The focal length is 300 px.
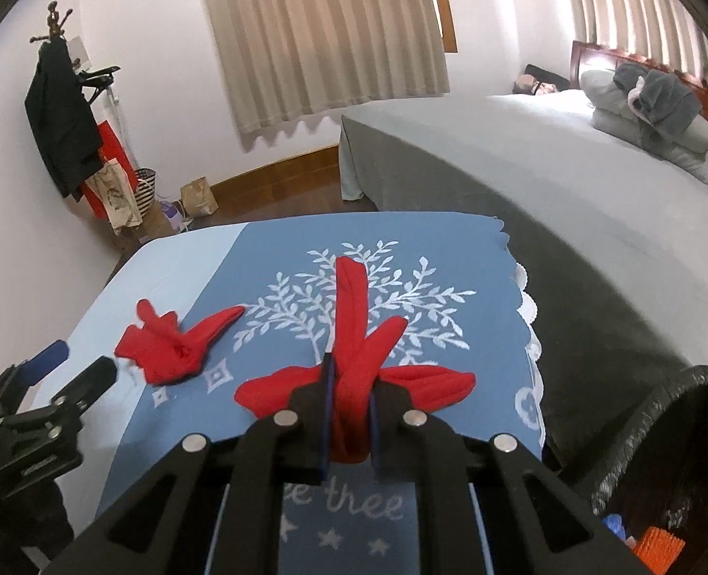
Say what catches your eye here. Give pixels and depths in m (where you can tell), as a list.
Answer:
- blue cloth (262,244): 0.347 m
- black bag (674,456)
- red glove (362,350)
- white tree (318,326): 0.236 m

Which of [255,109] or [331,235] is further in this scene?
[255,109]

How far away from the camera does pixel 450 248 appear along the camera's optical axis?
28.2 cm

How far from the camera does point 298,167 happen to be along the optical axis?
1.945m

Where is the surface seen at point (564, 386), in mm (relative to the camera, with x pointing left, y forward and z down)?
(-391, 420, 181)

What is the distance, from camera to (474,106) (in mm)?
1077

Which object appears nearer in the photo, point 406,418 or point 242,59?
point 406,418

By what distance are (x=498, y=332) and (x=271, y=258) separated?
24.3 centimetres

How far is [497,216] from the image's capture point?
0.525 meters

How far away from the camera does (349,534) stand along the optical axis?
0.389 feet

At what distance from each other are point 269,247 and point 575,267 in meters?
0.439

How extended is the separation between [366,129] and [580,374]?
1160 millimetres

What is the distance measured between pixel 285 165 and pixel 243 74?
0.739m

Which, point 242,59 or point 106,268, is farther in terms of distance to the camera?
point 242,59

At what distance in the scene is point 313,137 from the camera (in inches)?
73.11

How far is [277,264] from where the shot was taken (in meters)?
0.313

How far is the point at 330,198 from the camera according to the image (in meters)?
1.674

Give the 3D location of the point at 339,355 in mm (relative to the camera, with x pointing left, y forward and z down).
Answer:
(6, 118, 27)
